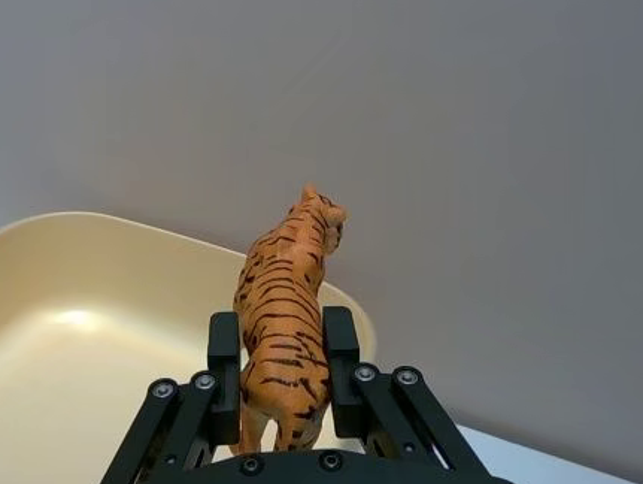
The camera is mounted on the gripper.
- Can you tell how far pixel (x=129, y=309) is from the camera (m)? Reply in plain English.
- From the viewpoint of this photo, pixel (x=129, y=309) is 0.402 metres away.
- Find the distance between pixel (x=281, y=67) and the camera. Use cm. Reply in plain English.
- From where the picture was taken, pixel (x=281, y=67) is about 29.8 centimetres away.
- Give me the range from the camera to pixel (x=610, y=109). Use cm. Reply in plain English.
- The distance between the lens and pixel (x=610, y=109) is 26.9 centimetres.
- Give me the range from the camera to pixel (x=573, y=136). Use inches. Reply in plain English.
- Pixel (x=573, y=136) has a depth from the camera of 11.0 inches.
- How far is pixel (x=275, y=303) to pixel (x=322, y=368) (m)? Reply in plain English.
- As the crow flies, pixel (x=275, y=303) to pixel (x=322, y=368) is 0.023 metres.
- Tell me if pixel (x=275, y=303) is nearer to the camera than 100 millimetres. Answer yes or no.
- No
